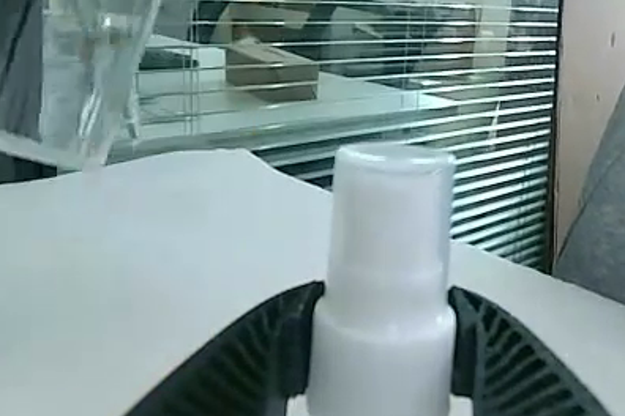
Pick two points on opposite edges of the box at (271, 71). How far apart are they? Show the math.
Physical span ≈ 5.9 cm
Opposite edges: (262, 98), (279, 49)
Span in the image = √((279 − 262)² + (98 − 49)²) = 52 px
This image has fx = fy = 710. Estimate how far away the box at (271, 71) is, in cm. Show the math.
Distance from the camera = focal length × physical span ÷ span in the image = 710 × 5.9 ÷ 52 = 80.6 cm
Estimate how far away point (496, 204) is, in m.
1.128
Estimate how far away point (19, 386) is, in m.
0.325
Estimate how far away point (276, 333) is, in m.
0.114
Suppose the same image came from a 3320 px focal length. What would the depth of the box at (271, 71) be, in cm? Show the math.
Distance from the camera = focal length × physical span ÷ span in the image = 3320 × 5.9 ÷ 52 = 376.7 cm
